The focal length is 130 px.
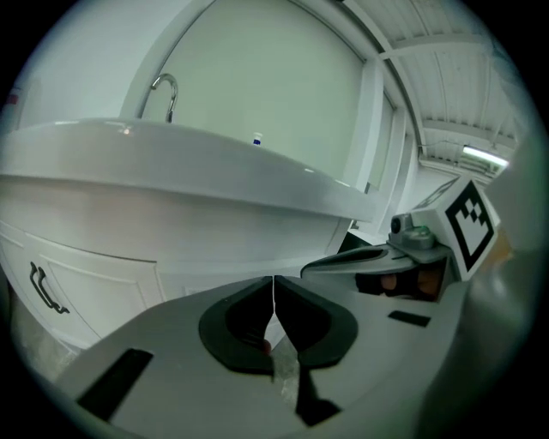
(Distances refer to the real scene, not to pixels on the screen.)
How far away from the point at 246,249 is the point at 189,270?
0.253 feet

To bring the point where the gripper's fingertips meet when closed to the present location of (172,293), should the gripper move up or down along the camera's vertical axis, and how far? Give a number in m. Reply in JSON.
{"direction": "down", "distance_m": 0.050}

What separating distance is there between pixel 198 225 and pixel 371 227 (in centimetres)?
216.7

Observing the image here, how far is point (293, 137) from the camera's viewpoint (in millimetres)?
741

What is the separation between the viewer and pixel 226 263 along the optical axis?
0.492ft

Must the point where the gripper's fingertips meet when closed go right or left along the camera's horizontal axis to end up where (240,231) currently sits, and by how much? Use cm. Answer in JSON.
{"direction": "left", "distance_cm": 4.6}

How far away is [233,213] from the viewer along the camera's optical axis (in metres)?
0.139

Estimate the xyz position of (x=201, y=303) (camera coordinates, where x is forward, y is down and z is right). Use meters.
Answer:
(0.061, 0.050, -0.042)

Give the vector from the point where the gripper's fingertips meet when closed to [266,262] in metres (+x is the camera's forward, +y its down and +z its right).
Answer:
(0.065, 0.011, -0.018)

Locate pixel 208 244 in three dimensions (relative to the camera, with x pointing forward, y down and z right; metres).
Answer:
(0.137, 0.032, -0.075)

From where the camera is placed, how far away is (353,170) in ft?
3.304

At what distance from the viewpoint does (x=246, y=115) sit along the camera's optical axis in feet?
1.890

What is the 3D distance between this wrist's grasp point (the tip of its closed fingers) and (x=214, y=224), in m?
0.089

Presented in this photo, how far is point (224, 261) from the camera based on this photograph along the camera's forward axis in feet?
0.488

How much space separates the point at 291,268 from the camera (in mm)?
201

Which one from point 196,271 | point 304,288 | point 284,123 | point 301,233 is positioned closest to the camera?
point 304,288

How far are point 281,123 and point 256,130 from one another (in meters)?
0.174

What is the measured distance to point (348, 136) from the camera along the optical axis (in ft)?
3.130

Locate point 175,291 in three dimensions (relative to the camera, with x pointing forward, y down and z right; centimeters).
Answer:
(13.4, 9.9, -13.0)

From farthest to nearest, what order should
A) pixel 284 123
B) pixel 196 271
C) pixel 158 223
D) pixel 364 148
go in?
1. pixel 364 148
2. pixel 284 123
3. pixel 196 271
4. pixel 158 223

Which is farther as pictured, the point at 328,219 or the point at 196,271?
the point at 328,219

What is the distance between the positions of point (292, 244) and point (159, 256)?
0.592 feet

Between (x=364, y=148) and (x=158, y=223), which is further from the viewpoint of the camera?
(x=364, y=148)

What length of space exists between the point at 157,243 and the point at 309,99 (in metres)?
1.072

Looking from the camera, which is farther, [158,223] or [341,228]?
[341,228]

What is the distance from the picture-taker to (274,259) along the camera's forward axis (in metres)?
0.182

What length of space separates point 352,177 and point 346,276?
1201 mm
